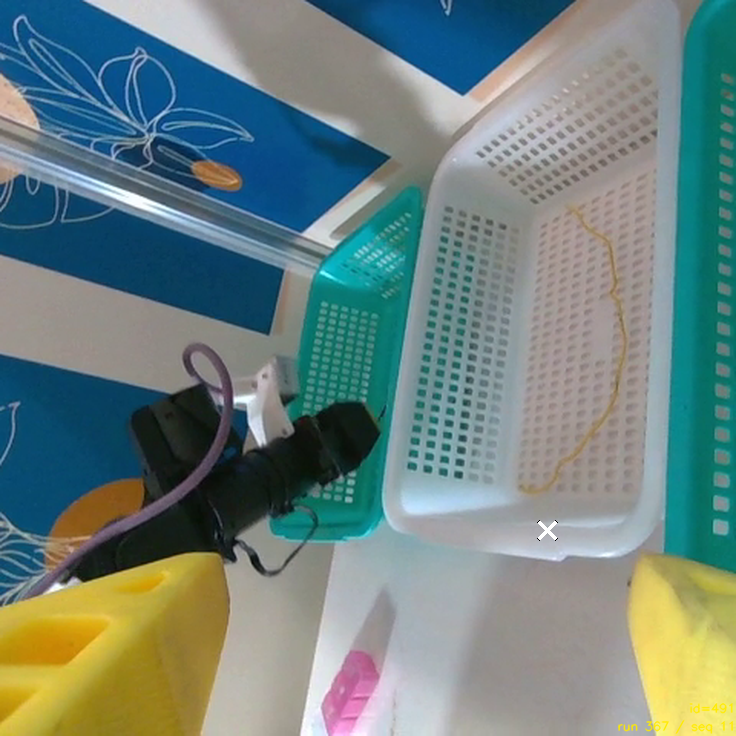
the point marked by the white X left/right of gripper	Right
